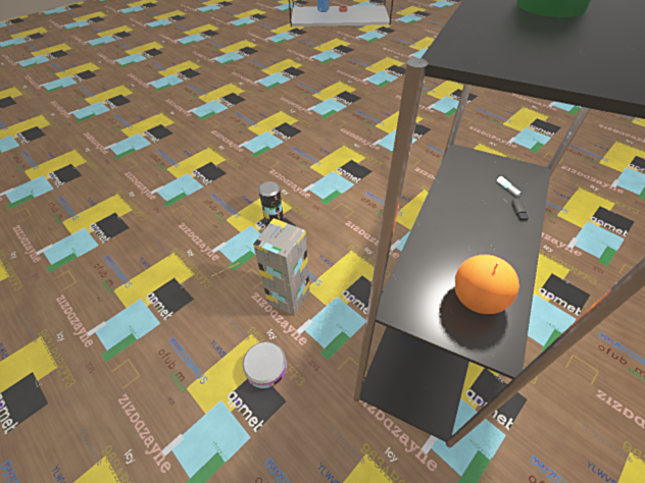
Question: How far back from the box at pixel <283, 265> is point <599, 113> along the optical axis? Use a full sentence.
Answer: From the viewpoint, point <599, 113> is farther than the box at pixel <283, 265> by approximately 66 cm.

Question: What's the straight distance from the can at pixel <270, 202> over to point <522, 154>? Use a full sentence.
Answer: Measured point to point, the can at pixel <270, 202> and point <522, 154> are 86 cm apart.

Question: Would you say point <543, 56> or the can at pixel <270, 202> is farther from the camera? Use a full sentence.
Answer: Of point <543, 56> and the can at pixel <270, 202>, the more remote from the camera is the can at pixel <270, 202>.

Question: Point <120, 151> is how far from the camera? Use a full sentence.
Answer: The camera sees point <120, 151> at a depth of 123 cm.

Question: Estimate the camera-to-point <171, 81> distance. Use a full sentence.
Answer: Relative to the camera, point <171, 81> sits at a depth of 156 cm.

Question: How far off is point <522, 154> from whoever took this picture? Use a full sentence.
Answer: The camera is separated from point <522, 154> by 119 cm.

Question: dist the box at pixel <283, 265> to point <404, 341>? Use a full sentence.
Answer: The actual distance between the box at pixel <283, 265> and point <404, 341> is close to 31 cm.

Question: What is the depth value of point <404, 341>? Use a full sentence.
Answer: From where the picture was taken, point <404, 341> is about 76 cm away.

